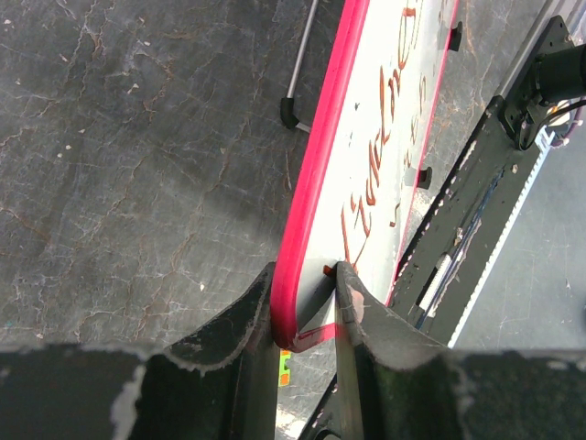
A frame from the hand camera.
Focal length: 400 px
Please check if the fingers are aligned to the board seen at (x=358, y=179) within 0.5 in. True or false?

false

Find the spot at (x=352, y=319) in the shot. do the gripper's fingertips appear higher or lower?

Higher.

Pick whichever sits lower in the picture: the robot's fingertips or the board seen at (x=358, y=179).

The robot's fingertips.

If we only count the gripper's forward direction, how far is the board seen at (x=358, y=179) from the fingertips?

Roughly 0.021 m.

